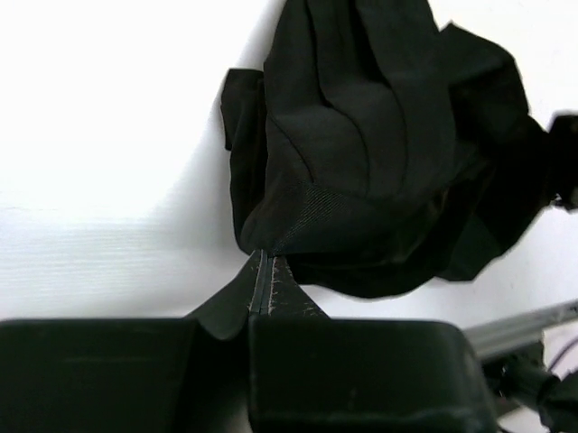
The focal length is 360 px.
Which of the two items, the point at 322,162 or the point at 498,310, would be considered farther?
the point at 498,310

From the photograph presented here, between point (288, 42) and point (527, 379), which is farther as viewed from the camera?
point (527, 379)

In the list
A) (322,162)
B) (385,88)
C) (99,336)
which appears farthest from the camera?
(385,88)

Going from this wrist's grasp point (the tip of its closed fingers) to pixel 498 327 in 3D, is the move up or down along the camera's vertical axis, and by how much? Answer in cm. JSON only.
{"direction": "down", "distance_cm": 14.8}

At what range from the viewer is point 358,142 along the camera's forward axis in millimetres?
246

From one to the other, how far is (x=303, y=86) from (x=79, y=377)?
0.282m

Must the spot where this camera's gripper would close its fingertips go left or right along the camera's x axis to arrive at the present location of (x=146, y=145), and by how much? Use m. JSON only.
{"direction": "left", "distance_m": 0.105}

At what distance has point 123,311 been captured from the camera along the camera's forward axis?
0.959 ft

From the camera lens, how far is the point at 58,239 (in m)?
0.266

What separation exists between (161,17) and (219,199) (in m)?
0.155

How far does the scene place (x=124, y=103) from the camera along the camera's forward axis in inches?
10.92

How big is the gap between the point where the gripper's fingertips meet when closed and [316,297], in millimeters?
242

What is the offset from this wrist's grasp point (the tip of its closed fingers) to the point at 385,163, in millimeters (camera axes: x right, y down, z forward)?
(78, -56, 100)

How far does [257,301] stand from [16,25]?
280mm

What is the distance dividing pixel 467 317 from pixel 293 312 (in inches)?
19.92

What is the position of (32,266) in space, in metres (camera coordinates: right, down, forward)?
(-0.185, 0.035, 0.261)

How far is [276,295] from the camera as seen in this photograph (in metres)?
0.096

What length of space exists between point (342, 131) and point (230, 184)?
0.099 m

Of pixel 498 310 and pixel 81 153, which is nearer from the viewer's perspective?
pixel 81 153

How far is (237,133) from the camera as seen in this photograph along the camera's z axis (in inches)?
11.17

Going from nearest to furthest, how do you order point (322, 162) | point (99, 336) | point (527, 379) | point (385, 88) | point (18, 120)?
point (99, 336), point (322, 162), point (18, 120), point (385, 88), point (527, 379)

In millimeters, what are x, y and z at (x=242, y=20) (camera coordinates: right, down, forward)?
(-35, -178, 313)

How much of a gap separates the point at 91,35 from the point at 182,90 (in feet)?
0.245

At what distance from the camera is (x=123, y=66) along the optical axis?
0.275 meters

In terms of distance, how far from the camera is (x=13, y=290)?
0.842 ft

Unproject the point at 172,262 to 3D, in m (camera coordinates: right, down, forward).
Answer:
(-0.095, 0.037, 0.307)

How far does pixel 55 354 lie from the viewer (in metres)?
0.032
